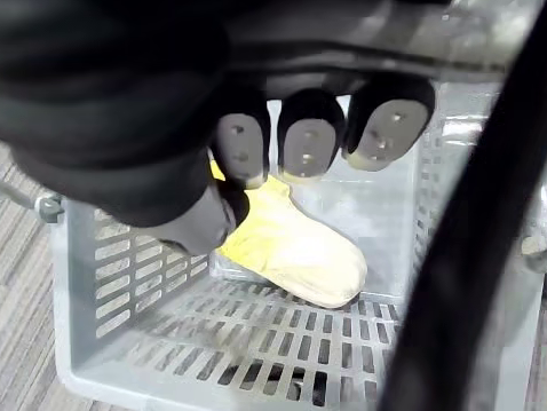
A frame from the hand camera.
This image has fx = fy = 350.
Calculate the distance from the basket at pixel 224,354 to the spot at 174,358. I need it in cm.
approx. 3.6 centimeters

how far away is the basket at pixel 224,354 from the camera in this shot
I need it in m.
approx. 0.255 meters

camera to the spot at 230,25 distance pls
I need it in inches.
approx. 2.5 inches

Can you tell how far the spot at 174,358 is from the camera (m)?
approx. 0.245 meters

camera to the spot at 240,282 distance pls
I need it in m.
approx. 0.373 meters

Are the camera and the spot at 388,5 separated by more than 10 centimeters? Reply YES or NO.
NO

